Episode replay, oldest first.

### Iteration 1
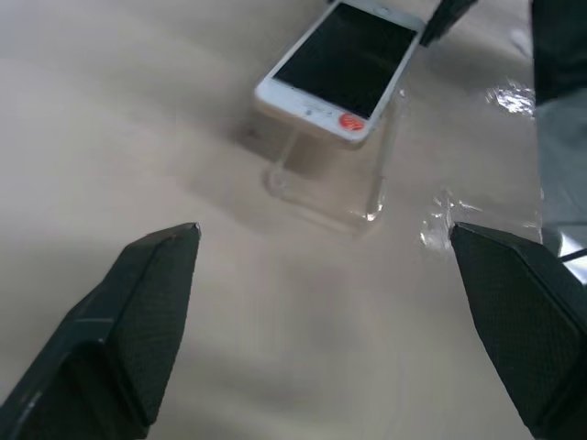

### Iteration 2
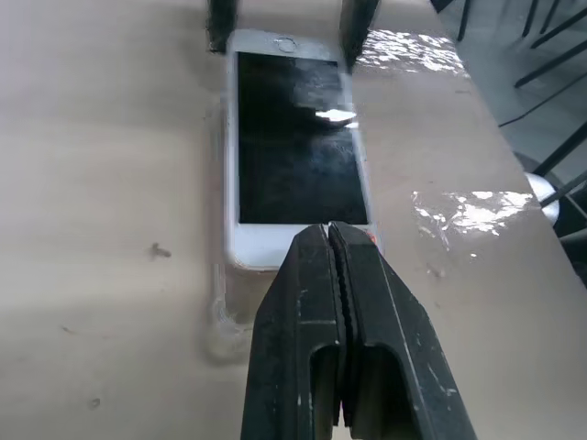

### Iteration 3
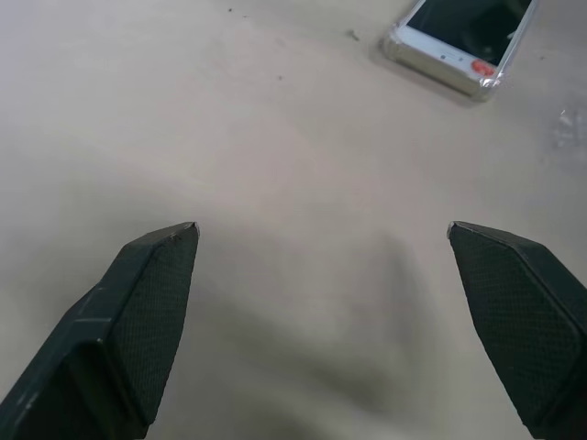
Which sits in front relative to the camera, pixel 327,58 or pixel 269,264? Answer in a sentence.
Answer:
Between pixel 327,58 and pixel 269,264, the one more in the foreground is pixel 269,264.
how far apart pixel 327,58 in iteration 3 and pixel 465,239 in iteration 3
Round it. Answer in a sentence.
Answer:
Between pixel 327,58 in iteration 3 and pixel 465,239 in iteration 3, the distance is 5 in.
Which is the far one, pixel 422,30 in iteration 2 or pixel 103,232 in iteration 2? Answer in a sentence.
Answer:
Seen from the camera, of pixel 422,30 in iteration 2 and pixel 103,232 in iteration 2 the further one is pixel 422,30 in iteration 2.
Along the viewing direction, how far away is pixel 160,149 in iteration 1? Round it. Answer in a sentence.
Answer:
In camera coordinates, pixel 160,149 in iteration 1 has a depth of 7 in.
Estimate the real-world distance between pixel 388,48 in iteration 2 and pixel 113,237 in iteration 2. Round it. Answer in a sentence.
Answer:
Measured in 3D, the distance from pixel 388,48 in iteration 2 to pixel 113,237 in iteration 2 is 8 in.
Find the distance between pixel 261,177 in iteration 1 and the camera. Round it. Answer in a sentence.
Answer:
Pixel 261,177 in iteration 1 has a depth from the camera of 7 in.
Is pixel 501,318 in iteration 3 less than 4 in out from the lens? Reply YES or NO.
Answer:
YES
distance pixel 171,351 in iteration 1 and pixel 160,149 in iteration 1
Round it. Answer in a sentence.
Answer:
The Euclidean distance from pixel 171,351 in iteration 1 to pixel 160,149 in iteration 1 measures 5 in.
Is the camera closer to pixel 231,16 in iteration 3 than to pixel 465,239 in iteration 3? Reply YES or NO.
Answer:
NO
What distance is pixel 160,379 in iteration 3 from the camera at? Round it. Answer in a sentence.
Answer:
Along the camera's viewing axis, pixel 160,379 in iteration 3 is 3 in out.
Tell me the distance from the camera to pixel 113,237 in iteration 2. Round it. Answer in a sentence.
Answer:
Seen from the camera, pixel 113,237 in iteration 2 lies at a depth of 5 in.
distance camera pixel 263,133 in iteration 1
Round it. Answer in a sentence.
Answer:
Judging by eye, pixel 263,133 in iteration 1 is 8 in from the camera.
